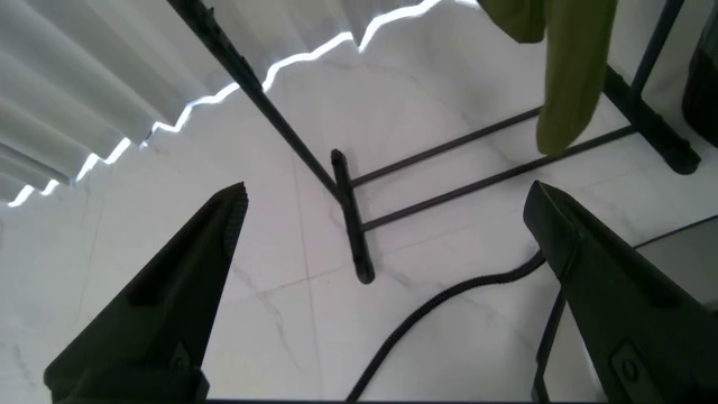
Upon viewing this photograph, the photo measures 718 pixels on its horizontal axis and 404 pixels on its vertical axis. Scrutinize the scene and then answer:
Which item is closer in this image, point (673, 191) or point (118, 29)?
point (673, 191)

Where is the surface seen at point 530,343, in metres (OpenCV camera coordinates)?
(0.330, 0.270, 0.697)

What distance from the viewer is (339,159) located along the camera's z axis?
40.92 inches

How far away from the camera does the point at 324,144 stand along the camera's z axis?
1.13 m

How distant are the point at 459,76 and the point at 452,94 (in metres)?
0.07

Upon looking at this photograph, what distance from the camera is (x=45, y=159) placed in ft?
4.58

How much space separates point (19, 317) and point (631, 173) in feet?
6.01

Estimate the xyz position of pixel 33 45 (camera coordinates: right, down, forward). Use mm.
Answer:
(-972, -471, 1090)

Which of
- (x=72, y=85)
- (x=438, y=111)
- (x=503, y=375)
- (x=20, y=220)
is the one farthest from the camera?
(x=20, y=220)

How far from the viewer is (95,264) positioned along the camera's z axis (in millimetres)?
1218

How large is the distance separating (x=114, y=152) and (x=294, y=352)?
117.5 cm

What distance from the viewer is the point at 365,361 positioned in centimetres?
78.2

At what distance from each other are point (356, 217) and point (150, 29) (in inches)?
36.11

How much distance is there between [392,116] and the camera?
1.09 m

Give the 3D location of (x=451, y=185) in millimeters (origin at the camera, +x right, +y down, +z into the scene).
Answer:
(234, -42, 912)

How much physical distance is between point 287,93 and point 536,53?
0.80m

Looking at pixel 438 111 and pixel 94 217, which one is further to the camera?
pixel 94 217

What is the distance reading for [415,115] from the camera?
3.491 ft

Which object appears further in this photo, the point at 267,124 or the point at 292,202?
the point at 267,124

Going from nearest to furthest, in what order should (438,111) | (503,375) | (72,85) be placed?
(503,375) → (438,111) → (72,85)

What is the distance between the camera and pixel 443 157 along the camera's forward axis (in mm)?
960

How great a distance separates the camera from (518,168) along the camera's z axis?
870mm

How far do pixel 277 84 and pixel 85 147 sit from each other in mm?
796
